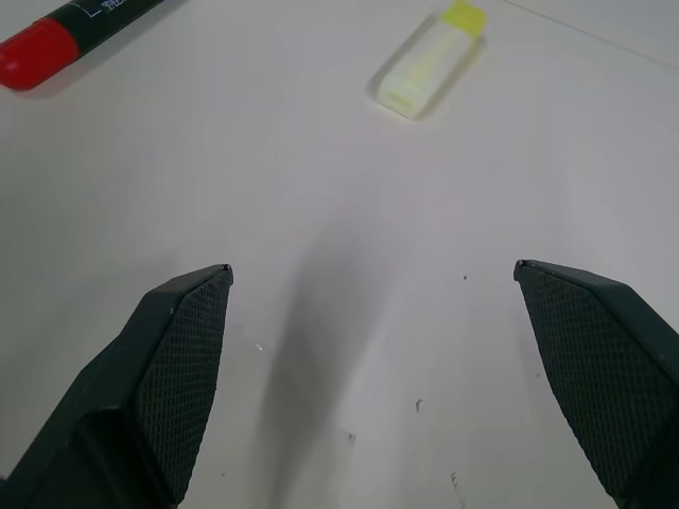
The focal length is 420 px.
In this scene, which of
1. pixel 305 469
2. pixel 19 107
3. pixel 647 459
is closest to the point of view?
pixel 647 459

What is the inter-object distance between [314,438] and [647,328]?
0.292 feet

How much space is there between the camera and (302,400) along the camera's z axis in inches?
4.94

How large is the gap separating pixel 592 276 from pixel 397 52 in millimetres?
187

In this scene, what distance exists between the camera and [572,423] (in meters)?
0.078

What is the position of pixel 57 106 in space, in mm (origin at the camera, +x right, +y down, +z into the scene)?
(-114, -61, 171)

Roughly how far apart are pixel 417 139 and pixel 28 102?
0.544 ft

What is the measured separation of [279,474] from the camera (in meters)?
0.113

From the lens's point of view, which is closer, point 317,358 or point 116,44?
point 317,358

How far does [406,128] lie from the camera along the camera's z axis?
0.196 m

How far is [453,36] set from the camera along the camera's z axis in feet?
0.757

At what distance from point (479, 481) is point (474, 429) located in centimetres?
1.4

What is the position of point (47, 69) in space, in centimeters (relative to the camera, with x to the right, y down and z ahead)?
(-12.0, -7.8, 17.3)

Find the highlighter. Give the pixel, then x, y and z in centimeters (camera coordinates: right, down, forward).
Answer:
(430,66), at (5.0, -9.9, 21.8)

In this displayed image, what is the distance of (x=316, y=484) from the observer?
0.114m

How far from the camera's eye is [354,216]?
16.7cm

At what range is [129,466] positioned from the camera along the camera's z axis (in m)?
0.058

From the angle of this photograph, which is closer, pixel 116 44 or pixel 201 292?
pixel 201 292
